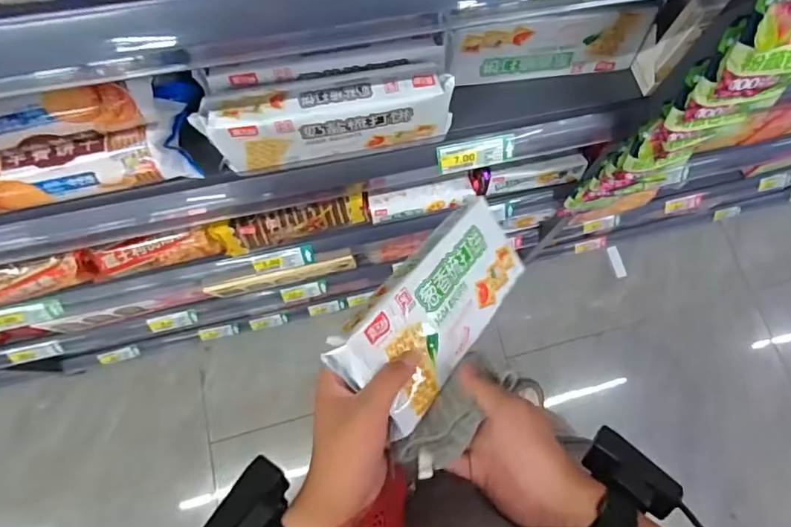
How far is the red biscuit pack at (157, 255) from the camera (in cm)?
73.7
